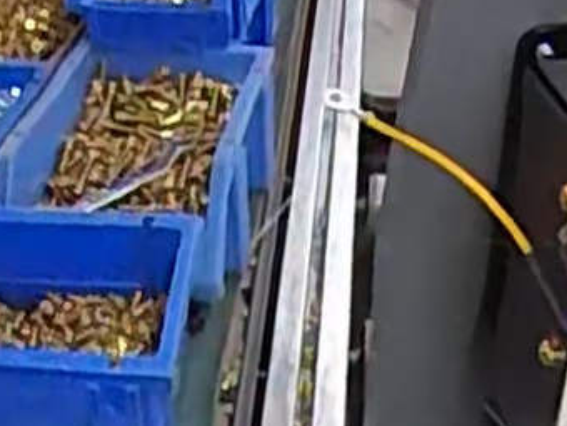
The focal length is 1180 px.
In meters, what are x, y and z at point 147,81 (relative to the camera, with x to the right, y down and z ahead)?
(-0.081, -0.078, 0.696)

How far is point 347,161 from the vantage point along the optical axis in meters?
0.917

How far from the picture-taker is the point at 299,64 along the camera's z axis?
35.54 inches

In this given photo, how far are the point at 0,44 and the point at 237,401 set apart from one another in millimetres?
335

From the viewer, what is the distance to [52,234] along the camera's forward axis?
1.804 feet

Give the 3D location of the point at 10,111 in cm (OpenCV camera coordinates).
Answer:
(-15.7, -5.8, 67.0)

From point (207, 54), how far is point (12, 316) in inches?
8.29

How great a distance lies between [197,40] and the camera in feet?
2.269

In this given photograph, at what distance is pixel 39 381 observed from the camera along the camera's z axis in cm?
48.2

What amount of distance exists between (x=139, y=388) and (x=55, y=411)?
4.3 centimetres

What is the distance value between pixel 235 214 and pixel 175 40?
0.140 m

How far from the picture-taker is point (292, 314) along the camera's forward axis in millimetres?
660

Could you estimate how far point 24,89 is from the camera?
0.680 metres

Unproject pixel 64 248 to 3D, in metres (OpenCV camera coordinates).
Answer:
(-0.103, 0.017, 0.552)

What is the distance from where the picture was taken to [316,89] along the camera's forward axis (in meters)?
0.871

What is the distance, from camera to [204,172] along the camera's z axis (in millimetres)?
629
